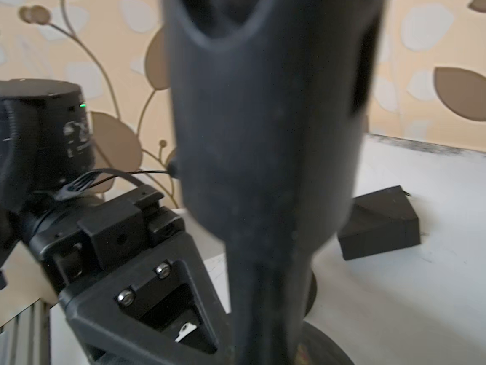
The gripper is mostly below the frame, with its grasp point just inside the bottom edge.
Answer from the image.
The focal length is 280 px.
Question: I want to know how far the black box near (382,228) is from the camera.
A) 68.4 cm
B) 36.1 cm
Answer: B

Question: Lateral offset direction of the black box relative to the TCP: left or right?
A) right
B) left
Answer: A

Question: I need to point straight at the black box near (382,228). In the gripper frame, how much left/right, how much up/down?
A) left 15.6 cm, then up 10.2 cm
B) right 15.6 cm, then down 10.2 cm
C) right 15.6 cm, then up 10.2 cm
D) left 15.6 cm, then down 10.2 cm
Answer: B

